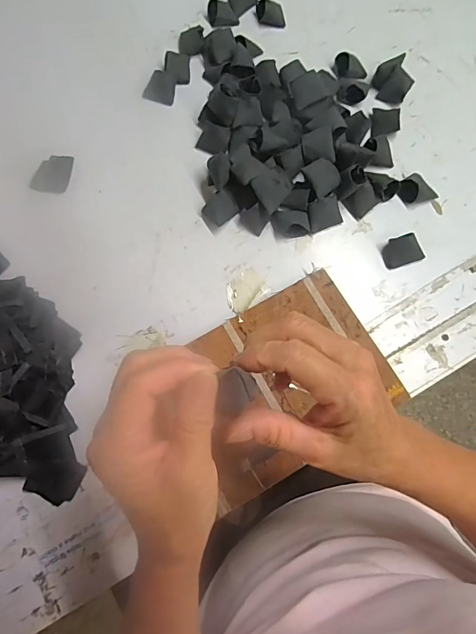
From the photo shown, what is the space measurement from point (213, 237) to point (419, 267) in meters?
0.258

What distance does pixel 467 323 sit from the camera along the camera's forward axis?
45.6cm

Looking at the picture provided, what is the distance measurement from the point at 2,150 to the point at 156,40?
0.274m

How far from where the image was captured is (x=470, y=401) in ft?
3.812

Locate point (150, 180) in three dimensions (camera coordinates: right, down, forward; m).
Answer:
(-0.116, -0.182, 0.515)

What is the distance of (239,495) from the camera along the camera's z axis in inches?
16.14

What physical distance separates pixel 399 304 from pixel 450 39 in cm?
41.5

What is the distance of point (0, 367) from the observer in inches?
16.09

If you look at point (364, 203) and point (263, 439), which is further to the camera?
point (364, 203)

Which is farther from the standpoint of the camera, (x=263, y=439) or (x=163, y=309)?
(x=163, y=309)

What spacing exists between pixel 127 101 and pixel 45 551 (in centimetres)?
57.4

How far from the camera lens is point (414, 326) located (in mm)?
458

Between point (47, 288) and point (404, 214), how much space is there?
45.7 centimetres

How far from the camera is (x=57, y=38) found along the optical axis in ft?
1.898

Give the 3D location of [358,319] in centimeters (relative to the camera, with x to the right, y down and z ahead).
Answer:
(14.0, 0.3, 45.1)

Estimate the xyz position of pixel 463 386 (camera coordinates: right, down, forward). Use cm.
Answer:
(68.7, 21.1, 117.8)

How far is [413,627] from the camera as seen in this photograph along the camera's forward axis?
9.03 inches

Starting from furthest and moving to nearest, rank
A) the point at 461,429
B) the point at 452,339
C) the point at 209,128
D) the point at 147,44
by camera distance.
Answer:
the point at 461,429 → the point at 147,44 → the point at 209,128 → the point at 452,339

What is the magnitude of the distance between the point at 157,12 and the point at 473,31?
47.1 centimetres

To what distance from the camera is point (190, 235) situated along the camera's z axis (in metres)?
0.495

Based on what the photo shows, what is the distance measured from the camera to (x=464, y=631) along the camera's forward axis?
210mm

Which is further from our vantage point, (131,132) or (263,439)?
(131,132)

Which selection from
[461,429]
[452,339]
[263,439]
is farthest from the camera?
[461,429]
